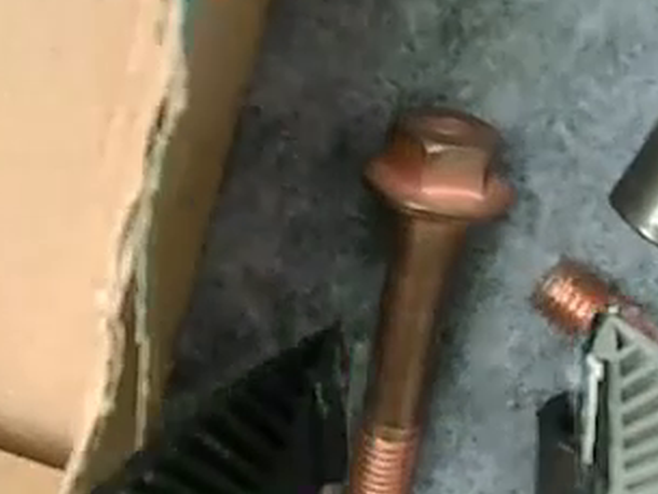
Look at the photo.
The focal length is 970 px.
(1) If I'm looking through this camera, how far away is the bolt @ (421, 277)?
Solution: 13.4 centimetres
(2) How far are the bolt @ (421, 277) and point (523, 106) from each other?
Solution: 2.8 centimetres
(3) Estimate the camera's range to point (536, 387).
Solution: 14.8 centimetres
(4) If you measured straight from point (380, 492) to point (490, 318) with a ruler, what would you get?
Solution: 3.2 centimetres
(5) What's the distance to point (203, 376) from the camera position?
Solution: 15.7 centimetres
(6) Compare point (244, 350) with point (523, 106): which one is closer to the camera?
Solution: Point (523, 106)
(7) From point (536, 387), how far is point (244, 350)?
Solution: 4.5 centimetres
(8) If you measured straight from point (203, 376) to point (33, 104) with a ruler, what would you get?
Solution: 4.9 centimetres
